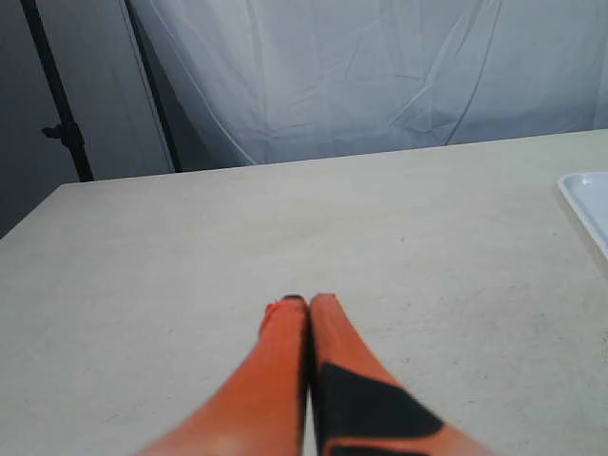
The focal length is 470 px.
What is the distance between the camera and pixel [20, 423]? -> 0.349 meters
Tell me how far into the scene pixel [576, 53] sits, measured from the camera. -> 0.723 meters
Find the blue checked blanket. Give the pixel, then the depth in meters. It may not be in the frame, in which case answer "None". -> None
How far back from the lens is the tray? It may not be in the frame, in which case answer "None". -> 0.524 meters
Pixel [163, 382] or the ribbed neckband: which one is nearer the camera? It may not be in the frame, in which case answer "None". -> None
